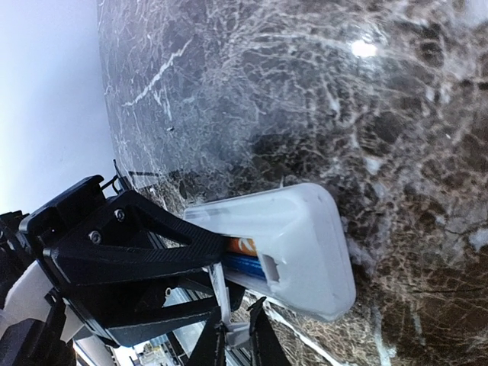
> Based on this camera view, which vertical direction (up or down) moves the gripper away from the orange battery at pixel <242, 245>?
down
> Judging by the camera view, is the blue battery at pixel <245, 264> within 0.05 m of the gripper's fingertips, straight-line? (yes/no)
yes
